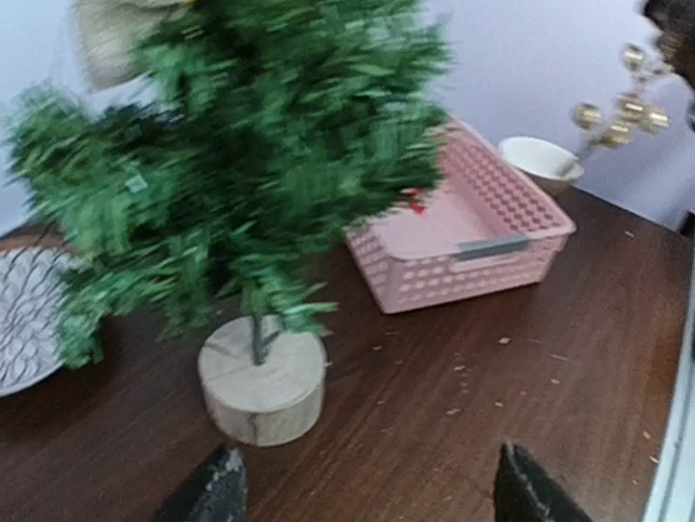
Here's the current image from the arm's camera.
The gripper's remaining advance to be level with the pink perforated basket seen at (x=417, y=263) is 309mm.
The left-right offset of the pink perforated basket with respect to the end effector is 40mm right.
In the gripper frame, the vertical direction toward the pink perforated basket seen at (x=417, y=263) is down.
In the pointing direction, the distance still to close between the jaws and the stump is 173mm.
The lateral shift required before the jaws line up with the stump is 71mm left.
